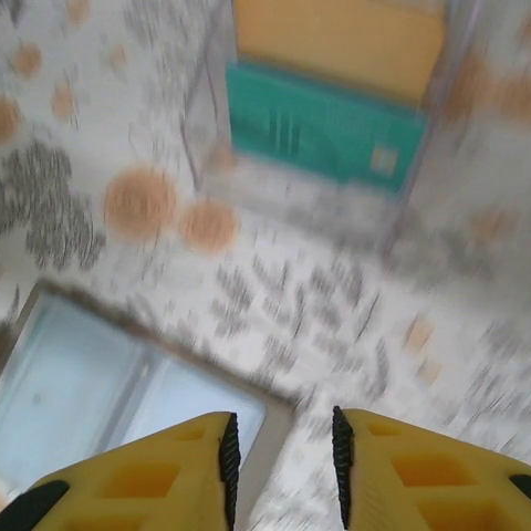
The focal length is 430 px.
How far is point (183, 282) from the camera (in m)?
0.23
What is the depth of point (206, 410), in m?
0.21
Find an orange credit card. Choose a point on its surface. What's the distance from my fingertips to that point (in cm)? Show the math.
Where the fingertips would meet: pixel (286, 429), depth ≈ 9.3 cm
Orange credit card: pixel (337, 39), depth ≈ 17.6 cm
Ahead = object depth − fingertip depth = 17.6 − 9.3 = 8.3 cm
Right of the fingertips ≈ 2.2 cm
Down from the fingertips ≈ -12.8 cm
Total distance = √(ahead² + right² + down²) = √(8.3² + 2.2² + (-12.8)²) = 15.4 cm
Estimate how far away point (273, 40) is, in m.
0.18
